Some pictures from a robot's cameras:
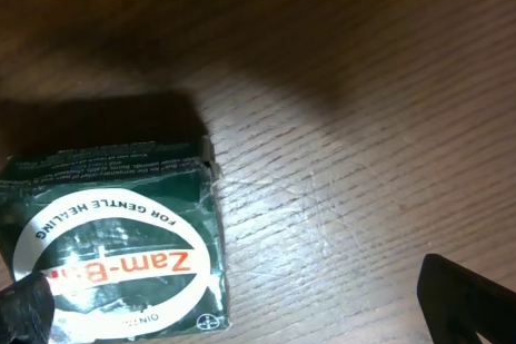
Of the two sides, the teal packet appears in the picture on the left.
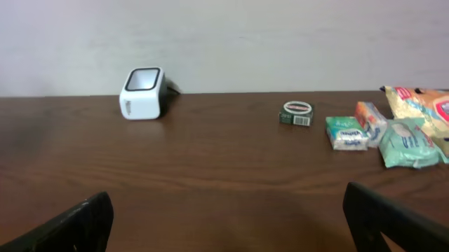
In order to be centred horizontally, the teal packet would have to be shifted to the left.
